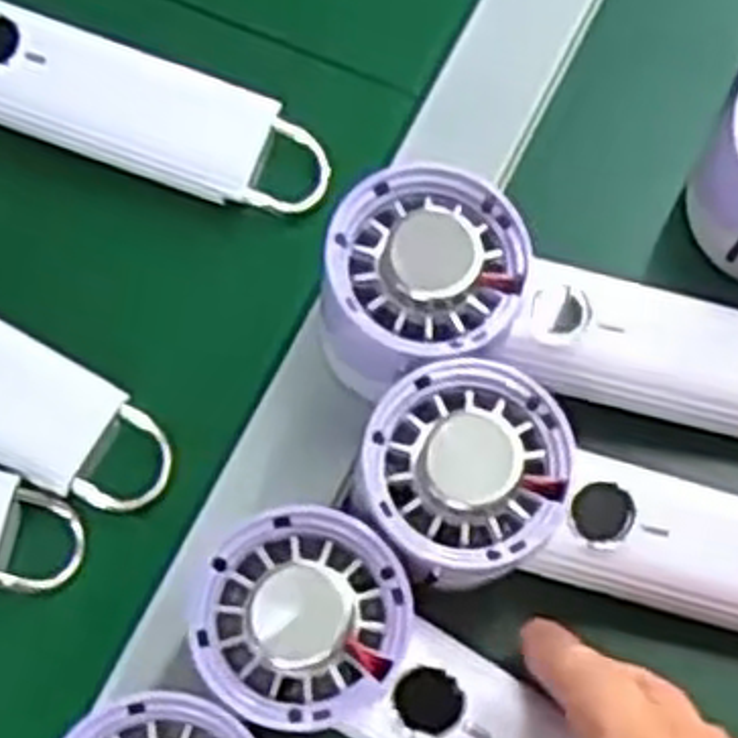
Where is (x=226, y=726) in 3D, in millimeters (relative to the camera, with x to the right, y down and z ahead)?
(-41, 103, 369)

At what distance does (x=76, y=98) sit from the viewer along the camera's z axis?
47.3 cm

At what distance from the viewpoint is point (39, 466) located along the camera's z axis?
0.443 metres

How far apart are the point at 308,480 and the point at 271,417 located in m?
0.026

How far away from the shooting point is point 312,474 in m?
0.457

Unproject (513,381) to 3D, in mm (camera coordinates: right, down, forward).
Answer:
(44, 4, 394)

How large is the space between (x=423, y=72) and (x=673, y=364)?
0.862m

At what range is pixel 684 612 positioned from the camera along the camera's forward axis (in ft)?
1.324

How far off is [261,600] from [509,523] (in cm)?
7.7

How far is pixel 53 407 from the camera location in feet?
1.462

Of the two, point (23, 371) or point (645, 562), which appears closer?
point (645, 562)

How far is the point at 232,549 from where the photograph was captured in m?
0.381

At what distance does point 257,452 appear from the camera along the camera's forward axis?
454 mm

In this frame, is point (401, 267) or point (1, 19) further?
point (1, 19)

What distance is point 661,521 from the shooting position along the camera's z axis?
1.298 ft

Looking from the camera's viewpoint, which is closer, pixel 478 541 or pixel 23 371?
pixel 478 541

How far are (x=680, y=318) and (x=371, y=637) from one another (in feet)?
0.490

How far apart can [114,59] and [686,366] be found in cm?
22.9

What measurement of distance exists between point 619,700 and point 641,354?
4.95 inches

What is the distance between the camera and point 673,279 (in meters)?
0.478

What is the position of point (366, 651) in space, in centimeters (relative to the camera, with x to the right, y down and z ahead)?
(-0.1, 8.3, 37.5)
